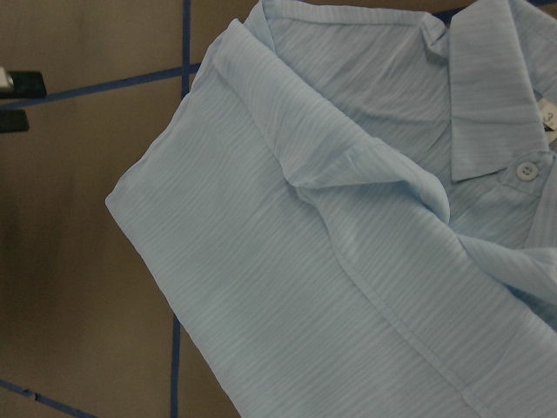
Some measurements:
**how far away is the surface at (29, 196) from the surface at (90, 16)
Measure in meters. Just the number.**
0.246

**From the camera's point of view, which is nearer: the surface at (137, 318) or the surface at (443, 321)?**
surface at (443, 321)

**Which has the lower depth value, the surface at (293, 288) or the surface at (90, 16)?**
surface at (293, 288)

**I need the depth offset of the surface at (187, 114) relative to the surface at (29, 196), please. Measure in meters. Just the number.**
-0.127

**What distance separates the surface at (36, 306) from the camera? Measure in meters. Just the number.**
0.522

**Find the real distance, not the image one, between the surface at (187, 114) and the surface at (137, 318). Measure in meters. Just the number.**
0.225

